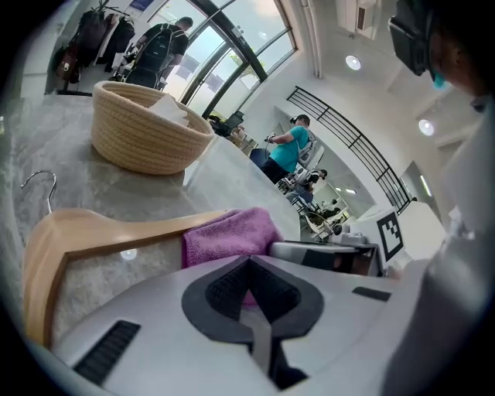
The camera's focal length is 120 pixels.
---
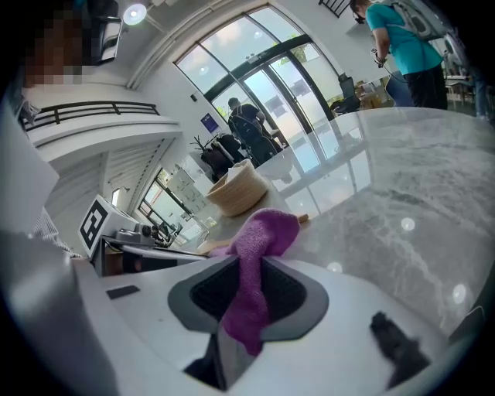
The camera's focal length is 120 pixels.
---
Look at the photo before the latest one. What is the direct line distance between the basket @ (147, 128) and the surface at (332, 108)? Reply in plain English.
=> Measured point to point, the basket @ (147, 128) and the surface at (332, 108) are 5.59 m apart.
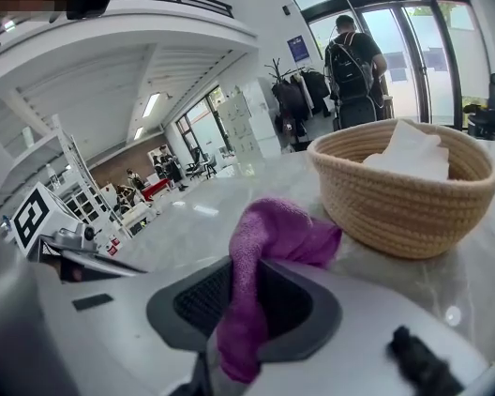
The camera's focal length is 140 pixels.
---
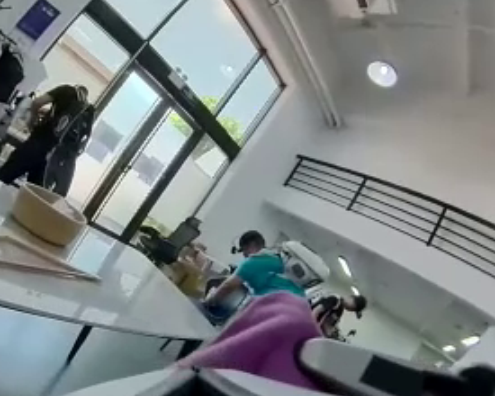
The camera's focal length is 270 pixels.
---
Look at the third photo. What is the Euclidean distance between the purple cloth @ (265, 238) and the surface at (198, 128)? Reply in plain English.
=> The estimated distance from the surface at (198, 128) to the purple cloth @ (265, 238) is 5.56 m.
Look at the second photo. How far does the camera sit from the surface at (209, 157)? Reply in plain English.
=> The range from the camera to the surface at (209, 157) is 2.37 m.
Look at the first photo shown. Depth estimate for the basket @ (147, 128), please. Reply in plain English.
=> The basket @ (147, 128) lies at roughly 0.10 m from the camera.
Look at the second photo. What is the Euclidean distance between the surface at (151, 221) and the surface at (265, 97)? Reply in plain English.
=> The actual distance between the surface at (151, 221) and the surface at (265, 97) is close to 6.72 m.
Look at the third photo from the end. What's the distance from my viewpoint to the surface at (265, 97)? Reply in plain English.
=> The z-distance from the camera to the surface at (265, 97) is 2.59 m.
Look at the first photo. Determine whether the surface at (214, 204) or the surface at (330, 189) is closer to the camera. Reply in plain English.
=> Between the surface at (214, 204) and the surface at (330, 189), the one that comes first in depth is the surface at (214, 204).
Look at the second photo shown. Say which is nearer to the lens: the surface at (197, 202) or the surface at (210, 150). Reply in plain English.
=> Of the surface at (197, 202) and the surface at (210, 150), the shallower in depth is the surface at (210, 150).
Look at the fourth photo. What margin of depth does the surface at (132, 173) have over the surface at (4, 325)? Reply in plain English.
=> The depth gap between the surface at (4, 325) and the farther surface at (132, 173) is 3.05 m.
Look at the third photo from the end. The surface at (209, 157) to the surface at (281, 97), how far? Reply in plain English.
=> A straight line from the surface at (209, 157) to the surface at (281, 97) would be 2.54 m long.
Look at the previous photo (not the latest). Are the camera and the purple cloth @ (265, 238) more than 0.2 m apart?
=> No
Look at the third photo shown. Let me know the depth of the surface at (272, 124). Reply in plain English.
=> In camera coordinates, the surface at (272, 124) has a depth of 2.50 m.
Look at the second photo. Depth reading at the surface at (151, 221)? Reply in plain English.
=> From where the picture was taken, the surface at (151, 221) is about 4.59 m away.
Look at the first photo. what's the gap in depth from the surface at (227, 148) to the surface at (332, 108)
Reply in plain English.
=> Relative to the surface at (227, 148), the surface at (332, 108) is further back by 2.59 m.
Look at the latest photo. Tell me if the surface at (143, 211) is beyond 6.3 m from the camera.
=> No
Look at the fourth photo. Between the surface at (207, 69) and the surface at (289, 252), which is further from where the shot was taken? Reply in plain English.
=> Seen from the camera, of the surface at (289, 252) and the surface at (207, 69) the further one is the surface at (207, 69).
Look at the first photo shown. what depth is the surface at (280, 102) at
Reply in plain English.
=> The z-distance from the camera to the surface at (280, 102) is 3.92 m.
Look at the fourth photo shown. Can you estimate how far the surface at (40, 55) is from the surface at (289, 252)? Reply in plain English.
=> In the real scene, the surface at (289, 252) and the surface at (40, 55) are separated by 3.43 m, point to point.
